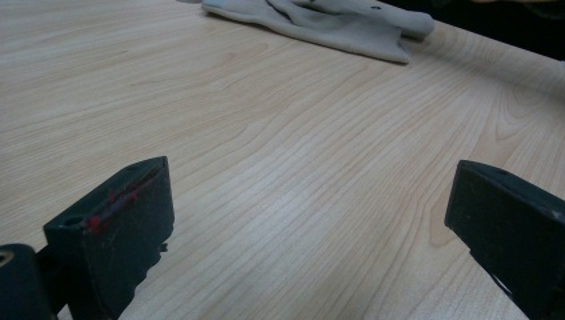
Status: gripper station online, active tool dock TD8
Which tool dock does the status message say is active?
The active tool dock is TD8.
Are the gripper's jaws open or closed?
The gripper's jaws are open.
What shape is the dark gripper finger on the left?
It is blocky, with flat faces and angled edges.
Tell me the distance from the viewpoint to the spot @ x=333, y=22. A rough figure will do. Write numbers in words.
thirty-six centimetres
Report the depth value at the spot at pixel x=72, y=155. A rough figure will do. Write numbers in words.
sixteen centimetres
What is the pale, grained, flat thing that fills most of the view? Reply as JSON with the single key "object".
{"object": "wood-grain tabletop"}
